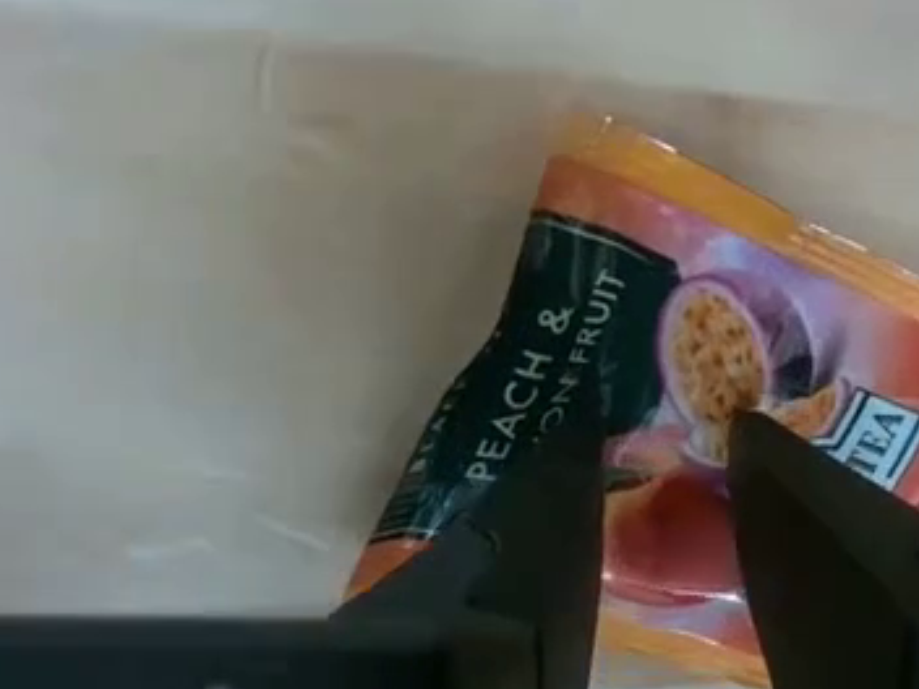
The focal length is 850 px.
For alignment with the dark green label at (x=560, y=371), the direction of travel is left.
